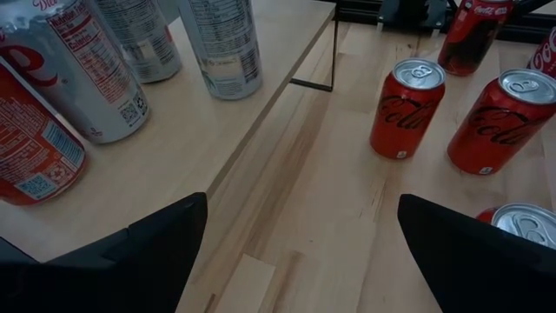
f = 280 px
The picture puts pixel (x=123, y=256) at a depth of 5.9 cm.
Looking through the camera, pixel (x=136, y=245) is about 6.5 cm away.
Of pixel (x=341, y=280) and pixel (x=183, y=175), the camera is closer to pixel (x=183, y=175).
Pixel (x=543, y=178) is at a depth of 35.3 cm.
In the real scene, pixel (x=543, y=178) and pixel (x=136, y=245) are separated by 46.6 cm, point to point.
